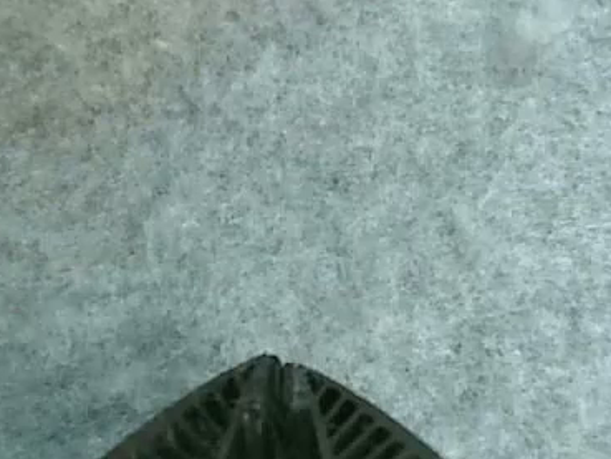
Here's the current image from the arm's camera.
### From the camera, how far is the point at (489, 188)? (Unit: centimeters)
About 16.8cm.

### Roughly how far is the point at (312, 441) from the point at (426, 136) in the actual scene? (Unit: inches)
Somewhere around 3.4in.

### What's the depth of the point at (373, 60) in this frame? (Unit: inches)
7.0in.

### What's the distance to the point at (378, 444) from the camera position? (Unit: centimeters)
10.4cm or so.

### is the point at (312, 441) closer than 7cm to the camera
No.

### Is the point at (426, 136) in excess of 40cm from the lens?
No.

